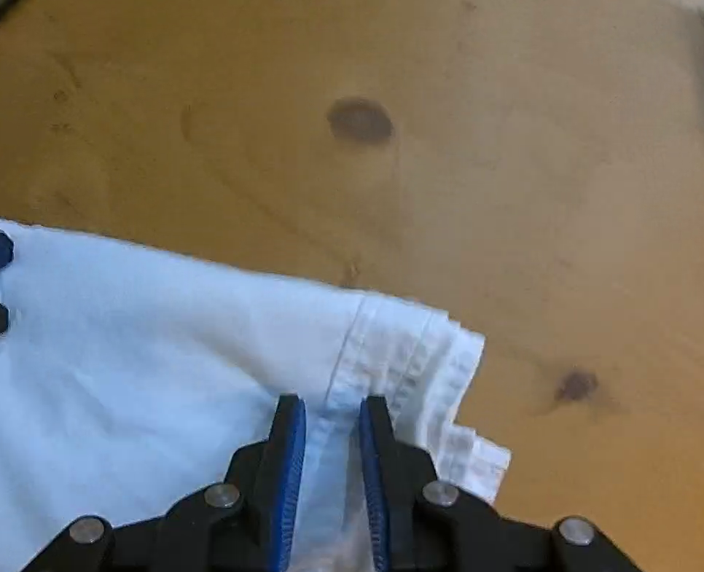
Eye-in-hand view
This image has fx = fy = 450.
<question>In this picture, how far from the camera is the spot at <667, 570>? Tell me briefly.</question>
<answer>The spot at <667, 570> is at a depth of 0.128 m.</answer>
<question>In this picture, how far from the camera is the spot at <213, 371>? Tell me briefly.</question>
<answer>The spot at <213, 371> is at a depth of 0.153 m.</answer>
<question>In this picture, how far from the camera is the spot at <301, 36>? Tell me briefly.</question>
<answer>The spot at <301, 36> is at a depth of 0.254 m.</answer>
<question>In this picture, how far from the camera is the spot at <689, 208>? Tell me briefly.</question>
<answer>The spot at <689, 208> is at a depth of 0.201 m.</answer>
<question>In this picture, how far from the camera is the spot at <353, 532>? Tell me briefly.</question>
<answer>The spot at <353, 532> is at a depth of 0.126 m.</answer>
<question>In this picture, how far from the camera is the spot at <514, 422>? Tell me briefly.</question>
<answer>The spot at <514, 422> is at a depth of 0.160 m.</answer>
